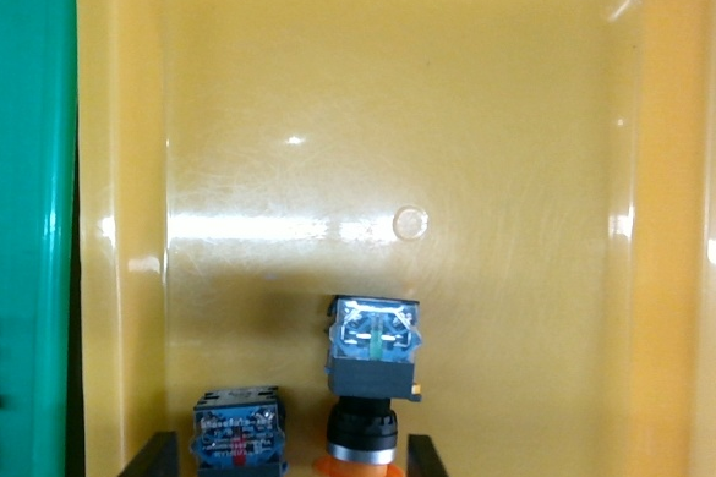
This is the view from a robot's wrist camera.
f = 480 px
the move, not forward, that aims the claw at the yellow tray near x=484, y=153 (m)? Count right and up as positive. [0.083, 0.111]
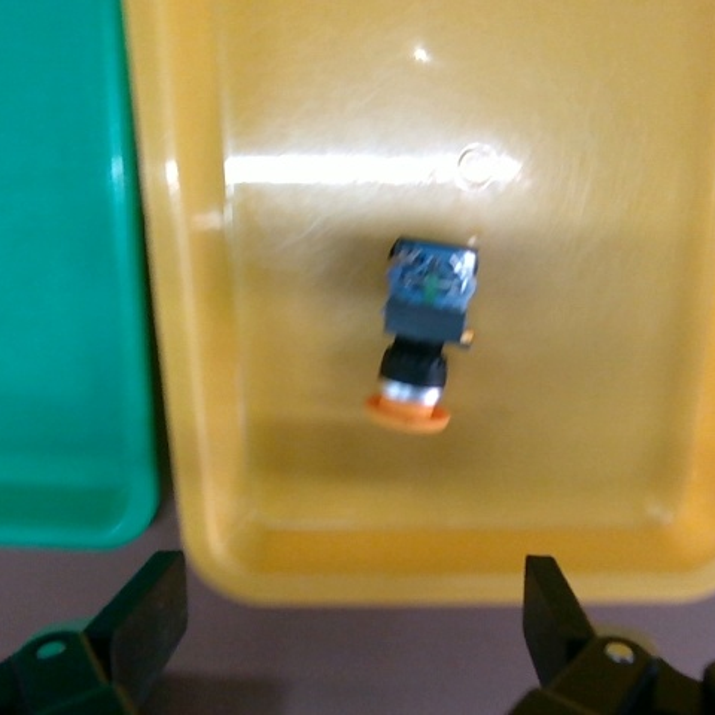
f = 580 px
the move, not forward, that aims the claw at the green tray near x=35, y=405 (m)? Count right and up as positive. [-0.163, 0.025]
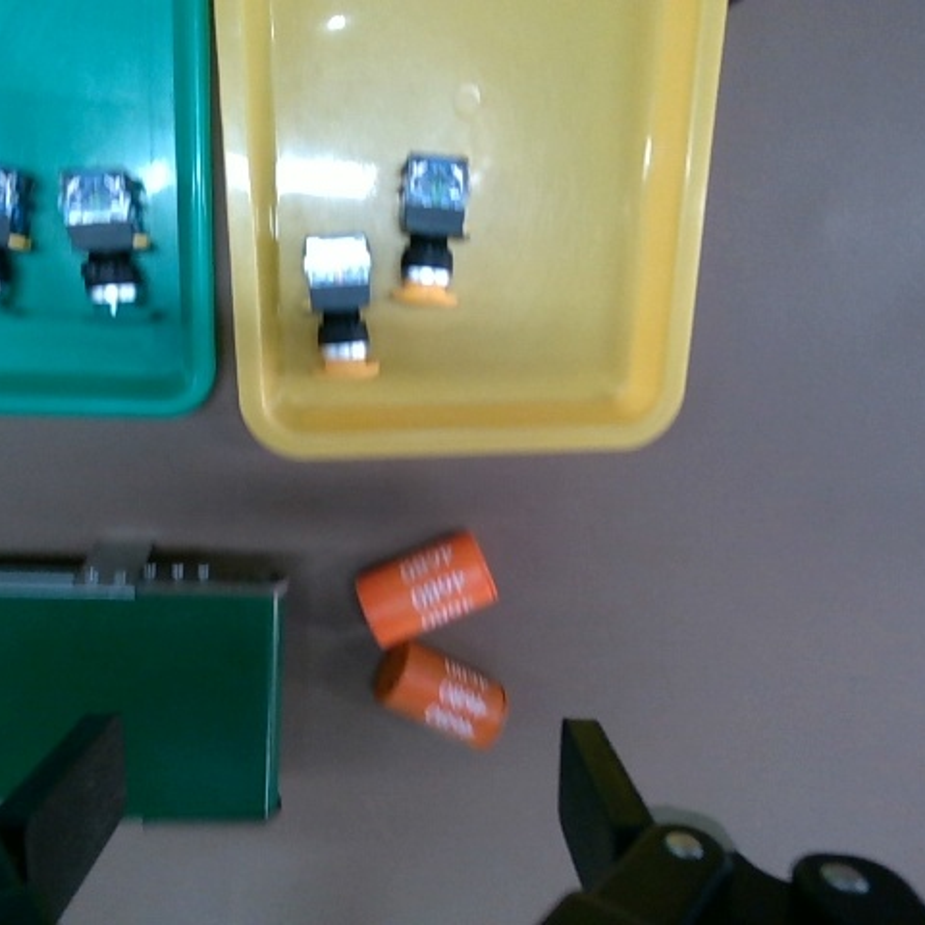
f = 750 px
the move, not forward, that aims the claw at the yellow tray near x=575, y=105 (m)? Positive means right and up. [0.114, 0.233]
